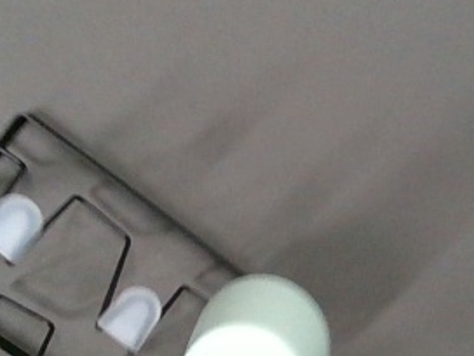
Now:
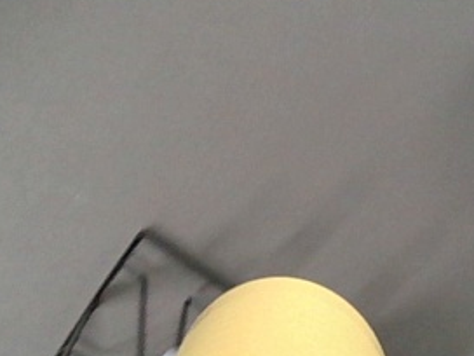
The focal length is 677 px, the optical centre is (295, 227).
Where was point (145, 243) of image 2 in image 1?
[29, 129]
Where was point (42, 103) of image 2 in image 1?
out of view
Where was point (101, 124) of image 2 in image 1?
out of view
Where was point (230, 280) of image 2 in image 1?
[131, 179]
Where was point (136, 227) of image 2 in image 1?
[17, 108]
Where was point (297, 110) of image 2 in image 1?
out of view
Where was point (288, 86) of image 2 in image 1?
out of view
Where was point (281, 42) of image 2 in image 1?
out of view
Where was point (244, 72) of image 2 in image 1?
out of view
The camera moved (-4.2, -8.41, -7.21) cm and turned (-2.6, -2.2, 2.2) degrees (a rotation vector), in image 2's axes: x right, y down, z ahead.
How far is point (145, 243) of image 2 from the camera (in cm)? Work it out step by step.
Same point in image 1: (29, 129)
Lens distortion: small
Corrected for the turn = (29, 129) rotated by (2.6, 2.2, -2.2) degrees = (53, 109)
Shift in y = 109 - 243 = -134 px
Pixels from centre = 109 - 227 = -118 px
Depth = (focal length * move down - pixels from centre * move ahead) / shift = (677 * (-8.41) - (-118) * (-7.21)) / (-134) = (-5693.57 - 850.78) / (-134) = -6544.35 / (-134) = 48.8 cm
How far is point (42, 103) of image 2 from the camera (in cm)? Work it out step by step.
Same point in image 1: out of view, so can't triangulate
Depth by eye: about 45.3 cm
